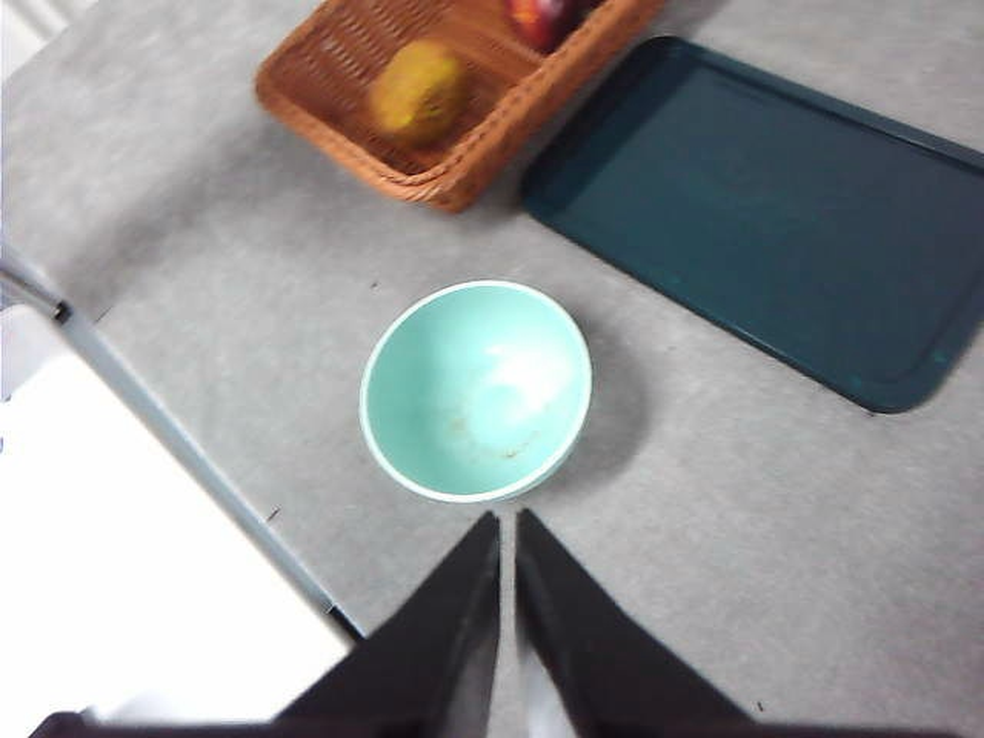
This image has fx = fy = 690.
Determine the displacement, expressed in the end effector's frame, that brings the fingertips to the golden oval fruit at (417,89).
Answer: Using the gripper's own axes, the move from the fingertips to the golden oval fruit at (417,89) is 2.2 inches to the left, 3.0 inches up and 14.5 inches forward.
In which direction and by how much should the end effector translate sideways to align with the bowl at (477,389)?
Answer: Taken left-right from the claw, the bowl at (477,389) is located 0.6 inches to the left.
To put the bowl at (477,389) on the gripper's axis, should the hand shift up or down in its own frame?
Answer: For pointing at the bowl at (477,389), the required vertical shift in the gripper's own frame is down.
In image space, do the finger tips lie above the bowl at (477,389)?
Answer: No.
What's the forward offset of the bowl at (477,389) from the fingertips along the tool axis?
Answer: Depth-wise, along the approach, the bowl at (477,389) lies in front of the fingers by 10.5 inches.
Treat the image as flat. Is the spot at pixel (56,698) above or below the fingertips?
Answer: The spot at pixel (56,698) appears below the fingertips in the image.
